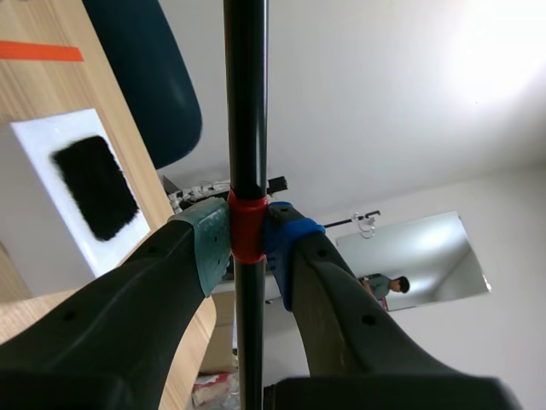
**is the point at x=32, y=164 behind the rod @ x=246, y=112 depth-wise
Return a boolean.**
True

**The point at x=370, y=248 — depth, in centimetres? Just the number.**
290.6

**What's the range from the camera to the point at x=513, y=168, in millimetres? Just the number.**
2717

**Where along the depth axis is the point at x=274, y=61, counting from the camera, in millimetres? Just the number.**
1610

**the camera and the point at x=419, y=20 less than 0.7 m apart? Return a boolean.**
False

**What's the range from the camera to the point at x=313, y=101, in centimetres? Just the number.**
183.4

